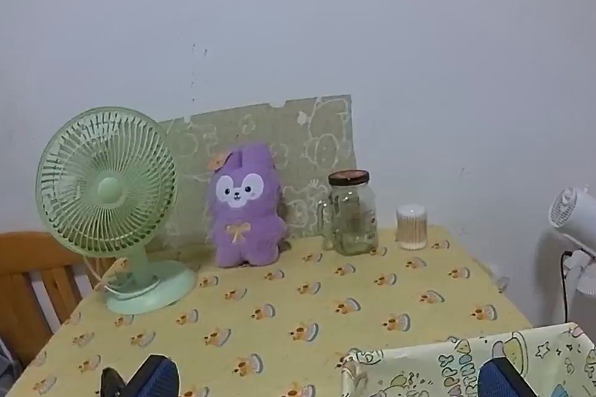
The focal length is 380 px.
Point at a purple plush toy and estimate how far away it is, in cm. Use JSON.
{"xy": [243, 198], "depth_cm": 64.9}
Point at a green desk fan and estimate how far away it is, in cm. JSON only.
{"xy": [106, 173], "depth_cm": 43.3}
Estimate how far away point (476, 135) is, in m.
0.715
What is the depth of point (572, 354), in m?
0.251
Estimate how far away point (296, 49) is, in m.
0.636
